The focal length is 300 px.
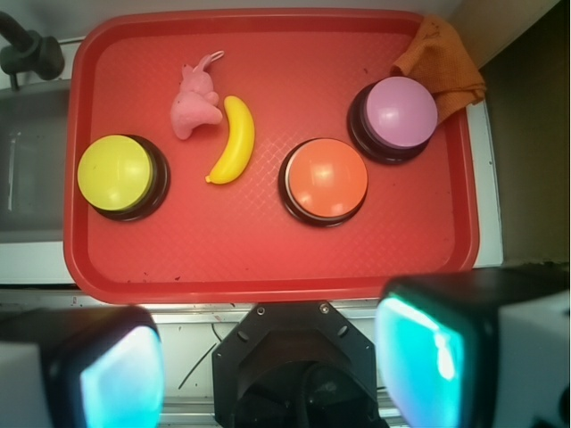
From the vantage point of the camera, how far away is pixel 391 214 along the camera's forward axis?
0.967ft

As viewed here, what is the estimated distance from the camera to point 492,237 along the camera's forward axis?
30.3cm

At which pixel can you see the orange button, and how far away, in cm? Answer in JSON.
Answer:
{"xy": [323, 178], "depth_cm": 26.2}

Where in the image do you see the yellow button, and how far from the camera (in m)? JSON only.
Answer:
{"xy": [121, 175], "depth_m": 0.262}

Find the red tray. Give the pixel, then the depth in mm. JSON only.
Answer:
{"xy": [268, 268], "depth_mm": 289}

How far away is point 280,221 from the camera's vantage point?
0.960 ft

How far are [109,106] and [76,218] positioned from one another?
0.122 meters

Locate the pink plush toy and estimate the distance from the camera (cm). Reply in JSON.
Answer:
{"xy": [194, 102], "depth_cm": 26.7}

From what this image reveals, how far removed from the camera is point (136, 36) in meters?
0.309

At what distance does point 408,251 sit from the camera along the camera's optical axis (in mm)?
292

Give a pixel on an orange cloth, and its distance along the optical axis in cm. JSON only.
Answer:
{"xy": [442, 65], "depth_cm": 26.2}

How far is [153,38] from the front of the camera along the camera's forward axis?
0.309m

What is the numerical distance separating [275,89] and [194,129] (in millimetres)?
93

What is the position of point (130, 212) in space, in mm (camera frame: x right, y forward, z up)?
(-132, 274, 5)

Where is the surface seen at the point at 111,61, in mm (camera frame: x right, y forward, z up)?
(-174, 306, 171)

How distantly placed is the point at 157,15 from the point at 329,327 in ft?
1.190

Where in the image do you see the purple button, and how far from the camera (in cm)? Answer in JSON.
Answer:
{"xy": [397, 115], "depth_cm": 26.6}

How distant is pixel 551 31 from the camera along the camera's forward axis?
0.208 meters

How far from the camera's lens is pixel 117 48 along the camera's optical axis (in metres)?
0.307

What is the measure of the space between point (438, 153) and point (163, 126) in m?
0.287
